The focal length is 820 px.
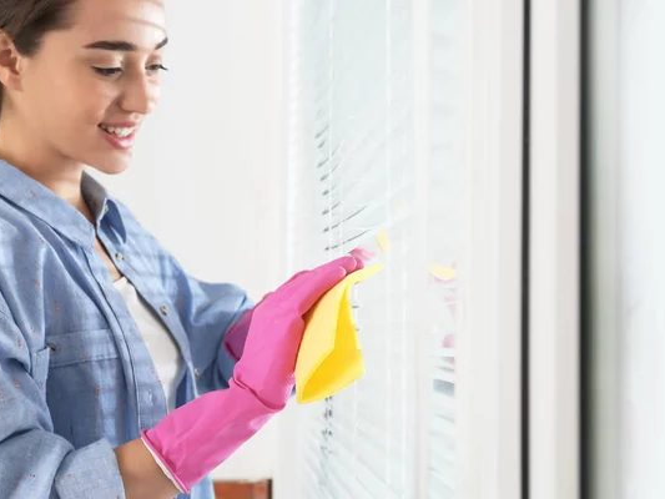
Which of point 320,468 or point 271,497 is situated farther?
point 271,497

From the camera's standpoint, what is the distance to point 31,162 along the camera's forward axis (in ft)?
3.40

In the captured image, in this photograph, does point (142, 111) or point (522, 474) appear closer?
point (522, 474)

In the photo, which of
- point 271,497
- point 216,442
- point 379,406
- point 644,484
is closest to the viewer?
point 644,484

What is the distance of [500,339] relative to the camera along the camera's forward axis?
0.55m

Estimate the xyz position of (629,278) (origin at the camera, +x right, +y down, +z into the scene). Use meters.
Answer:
(0.17, 0.02, 0.48)

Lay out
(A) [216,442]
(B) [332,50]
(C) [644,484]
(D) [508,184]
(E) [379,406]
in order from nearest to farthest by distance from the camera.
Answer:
1. (C) [644,484]
2. (D) [508,184]
3. (A) [216,442]
4. (E) [379,406]
5. (B) [332,50]

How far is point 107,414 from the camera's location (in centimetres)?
97

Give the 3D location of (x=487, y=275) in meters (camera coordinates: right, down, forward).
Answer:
(0.11, 0.02, 0.57)

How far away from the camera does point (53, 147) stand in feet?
3.35

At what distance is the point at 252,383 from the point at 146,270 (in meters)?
0.39

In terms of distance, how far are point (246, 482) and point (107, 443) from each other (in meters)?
1.08

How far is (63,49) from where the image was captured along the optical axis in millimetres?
958

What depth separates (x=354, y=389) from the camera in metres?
1.17

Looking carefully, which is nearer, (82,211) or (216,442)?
(216,442)

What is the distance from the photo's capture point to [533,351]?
54 cm

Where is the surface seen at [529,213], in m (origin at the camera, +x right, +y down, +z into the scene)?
(0.13, -0.02, 0.55)

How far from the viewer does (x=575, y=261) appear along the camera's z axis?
51 centimetres

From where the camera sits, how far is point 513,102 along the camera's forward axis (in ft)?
1.81

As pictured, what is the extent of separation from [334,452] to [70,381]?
1.74ft

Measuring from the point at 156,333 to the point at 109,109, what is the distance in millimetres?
308

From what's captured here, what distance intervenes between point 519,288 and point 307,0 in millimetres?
1205

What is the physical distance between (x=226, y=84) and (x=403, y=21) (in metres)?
1.05
